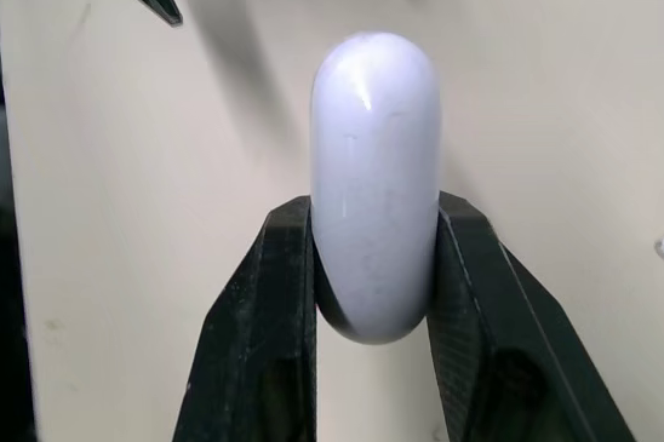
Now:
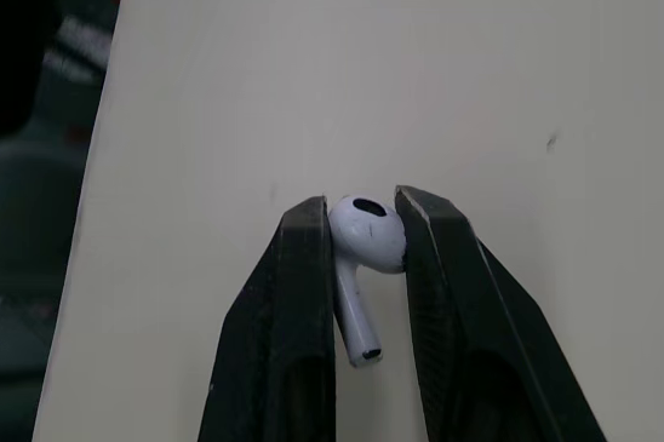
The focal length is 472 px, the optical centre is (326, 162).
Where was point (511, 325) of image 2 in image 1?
on the gripper
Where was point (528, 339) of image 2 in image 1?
on the gripper
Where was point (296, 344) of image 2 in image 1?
on the gripper
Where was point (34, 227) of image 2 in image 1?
out of view
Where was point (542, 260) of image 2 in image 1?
out of view
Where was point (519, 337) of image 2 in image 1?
on the gripper
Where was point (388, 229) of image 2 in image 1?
moved
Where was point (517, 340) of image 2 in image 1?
on the gripper
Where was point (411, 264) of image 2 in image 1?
on the gripper
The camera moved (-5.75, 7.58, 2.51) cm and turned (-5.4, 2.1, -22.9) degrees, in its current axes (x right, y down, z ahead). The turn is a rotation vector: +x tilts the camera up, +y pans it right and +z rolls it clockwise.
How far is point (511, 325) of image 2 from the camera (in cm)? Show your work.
In image 1: it moves with the camera, so can't triangulate
Depth by eye: about 6.3 cm
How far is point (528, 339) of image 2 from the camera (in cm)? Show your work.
In image 1: it moves with the camera, so can't triangulate
Depth by eye: about 6.2 cm
